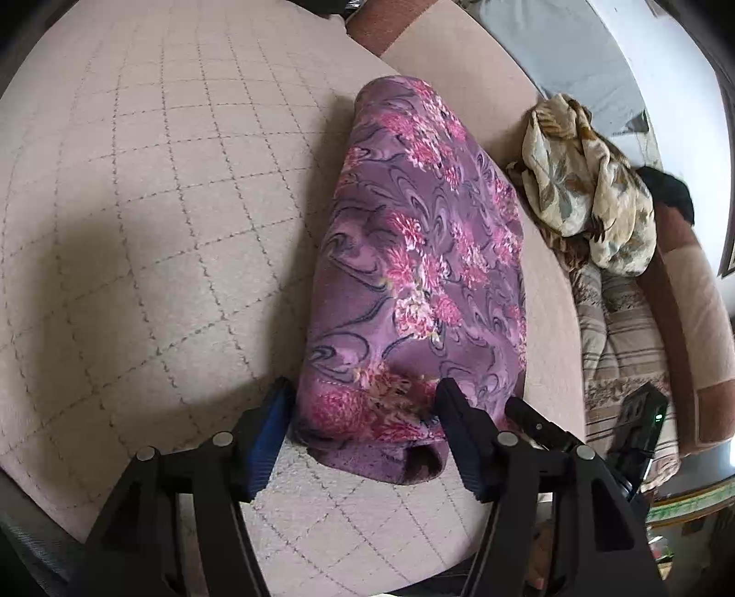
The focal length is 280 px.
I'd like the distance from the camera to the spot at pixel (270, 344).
117 mm.
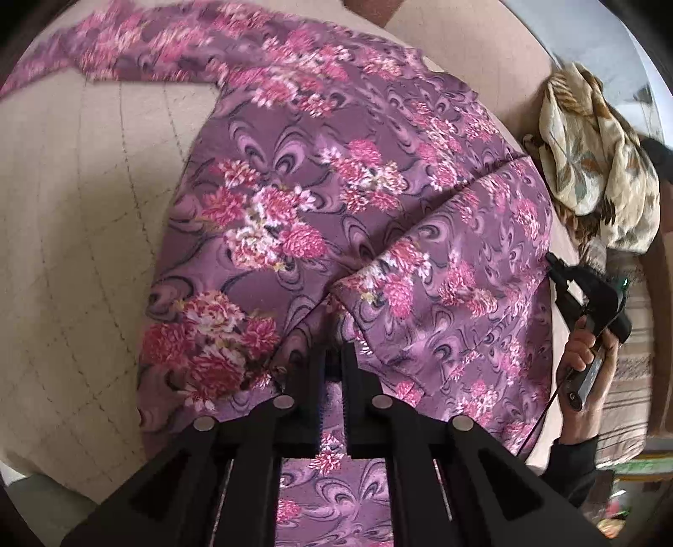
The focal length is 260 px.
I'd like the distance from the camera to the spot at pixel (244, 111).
123 mm.
